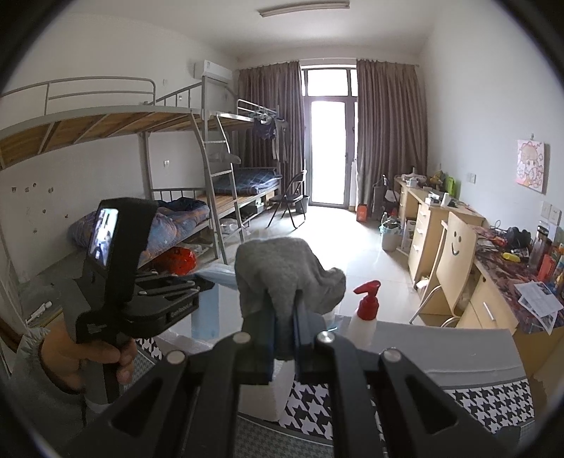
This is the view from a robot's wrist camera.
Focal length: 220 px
So is point [209, 151] further from the camera than 8 ft, would you say? Return JSON.
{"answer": false}

What's the range from the camera to point [431, 132]? I need it in feet. Return JSON.
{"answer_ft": 7.7}

Which is the more distant of point [265, 228] and the grey sock at [282, 271]? Return JSON.
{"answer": "point [265, 228]"}

